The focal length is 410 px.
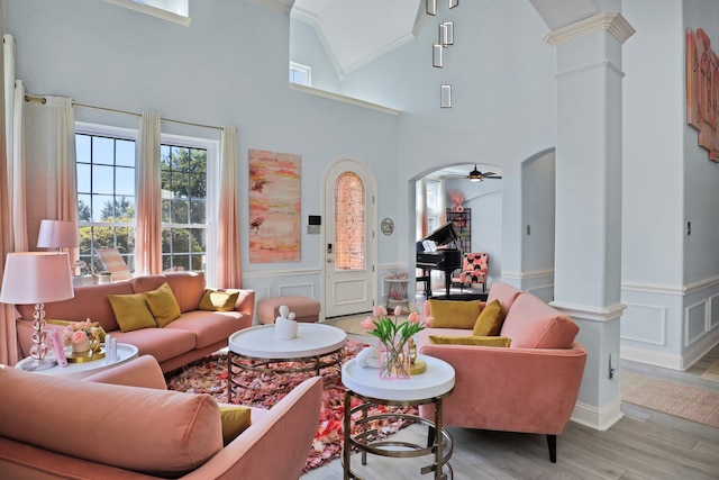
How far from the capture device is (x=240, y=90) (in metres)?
5.31

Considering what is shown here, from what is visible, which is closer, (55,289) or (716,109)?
(55,289)

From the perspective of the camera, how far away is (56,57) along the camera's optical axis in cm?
402

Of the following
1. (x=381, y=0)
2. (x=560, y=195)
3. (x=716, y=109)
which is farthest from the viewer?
(x=381, y=0)

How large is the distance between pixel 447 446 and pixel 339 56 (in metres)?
7.11

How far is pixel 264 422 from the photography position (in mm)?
1369

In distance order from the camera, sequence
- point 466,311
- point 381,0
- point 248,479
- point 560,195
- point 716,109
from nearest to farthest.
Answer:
point 248,479, point 560,195, point 466,311, point 716,109, point 381,0

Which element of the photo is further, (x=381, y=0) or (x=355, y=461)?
(x=381, y=0)

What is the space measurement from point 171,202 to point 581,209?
4373 millimetres

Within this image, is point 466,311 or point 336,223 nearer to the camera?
point 466,311

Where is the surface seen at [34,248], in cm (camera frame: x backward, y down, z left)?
(-392, 9, 315)

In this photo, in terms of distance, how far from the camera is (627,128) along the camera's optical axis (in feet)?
14.7

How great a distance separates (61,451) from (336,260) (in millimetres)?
5157

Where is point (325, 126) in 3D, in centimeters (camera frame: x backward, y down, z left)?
(-612, -171, 52)

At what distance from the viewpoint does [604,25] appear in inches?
112

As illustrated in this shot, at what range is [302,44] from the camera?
7.26m

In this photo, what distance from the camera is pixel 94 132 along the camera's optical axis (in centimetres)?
435

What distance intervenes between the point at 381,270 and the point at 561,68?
4238mm

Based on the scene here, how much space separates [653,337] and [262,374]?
4.07 m

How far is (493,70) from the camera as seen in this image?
18.3ft

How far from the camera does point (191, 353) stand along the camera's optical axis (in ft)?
12.4

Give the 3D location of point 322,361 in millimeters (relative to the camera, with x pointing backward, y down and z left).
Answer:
(-4266, 1278, 384)

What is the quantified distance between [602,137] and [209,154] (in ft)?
14.2
